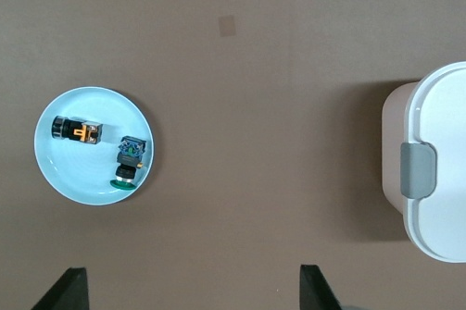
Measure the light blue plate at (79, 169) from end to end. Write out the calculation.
Actual size ~ 18.5 cm
Edge pixels: (34, 146), (153, 146)
Apparent size = 153 - 34 = 119 px
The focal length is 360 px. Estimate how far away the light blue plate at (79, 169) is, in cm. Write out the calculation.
Distance from the camera = focal length * actual size / apparent size = 360 * 18.5 / 119 = 56.0 cm
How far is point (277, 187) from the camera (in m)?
0.571
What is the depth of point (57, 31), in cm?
54.7
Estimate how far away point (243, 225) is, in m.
0.580
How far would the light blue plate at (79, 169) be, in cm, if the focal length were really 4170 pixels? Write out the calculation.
Distance from the camera = focal length * actual size / apparent size = 4170 * 18.5 / 119 = 648.3 cm
